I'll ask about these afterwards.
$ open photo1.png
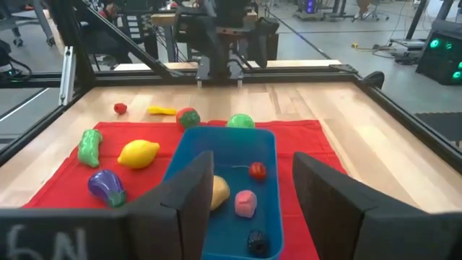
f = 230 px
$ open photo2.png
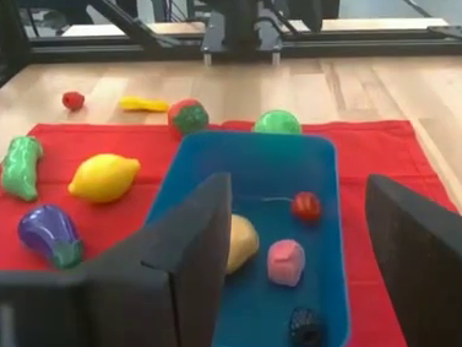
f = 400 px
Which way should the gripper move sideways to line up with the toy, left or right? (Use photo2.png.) left
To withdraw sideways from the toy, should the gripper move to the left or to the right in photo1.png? right
